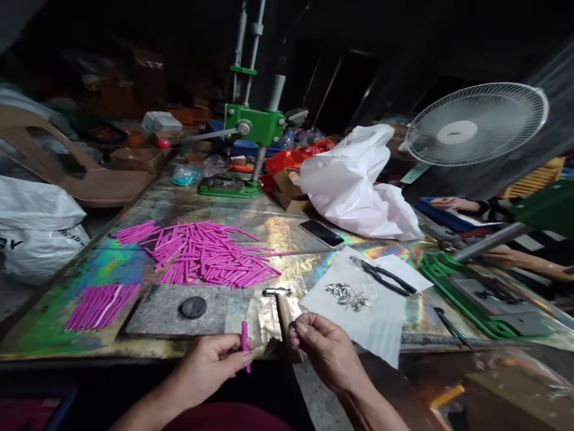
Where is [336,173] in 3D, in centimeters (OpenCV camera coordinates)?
(13.6, -16.1, 57.7)

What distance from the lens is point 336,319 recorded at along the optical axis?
1.363ft

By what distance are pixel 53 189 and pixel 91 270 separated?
0.605m

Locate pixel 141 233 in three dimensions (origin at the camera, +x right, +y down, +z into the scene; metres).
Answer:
(-0.414, 0.069, 0.462)

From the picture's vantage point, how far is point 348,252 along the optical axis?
0.606 meters

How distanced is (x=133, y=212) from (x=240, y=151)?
696 mm

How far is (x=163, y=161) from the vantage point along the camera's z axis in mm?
1135

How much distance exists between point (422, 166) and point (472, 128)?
386mm

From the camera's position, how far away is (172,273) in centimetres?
39.1

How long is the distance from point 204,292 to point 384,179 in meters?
2.552

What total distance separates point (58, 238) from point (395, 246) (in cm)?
119.0

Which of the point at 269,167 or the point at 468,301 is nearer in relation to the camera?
the point at 468,301

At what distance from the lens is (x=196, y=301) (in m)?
0.290

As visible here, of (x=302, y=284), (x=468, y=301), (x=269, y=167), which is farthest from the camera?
(x=269, y=167)

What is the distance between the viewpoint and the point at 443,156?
1202 millimetres

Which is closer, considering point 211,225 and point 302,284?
point 302,284

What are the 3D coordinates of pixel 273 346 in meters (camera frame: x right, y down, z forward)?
(-0.026, 0.304, 0.321)

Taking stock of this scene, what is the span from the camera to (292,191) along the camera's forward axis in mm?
729

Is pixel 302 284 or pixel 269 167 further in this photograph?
pixel 269 167

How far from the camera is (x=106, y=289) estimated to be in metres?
0.315

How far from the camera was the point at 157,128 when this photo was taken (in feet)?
3.743

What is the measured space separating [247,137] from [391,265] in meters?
0.691

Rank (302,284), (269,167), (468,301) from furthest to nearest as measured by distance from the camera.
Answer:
(269,167) > (468,301) > (302,284)
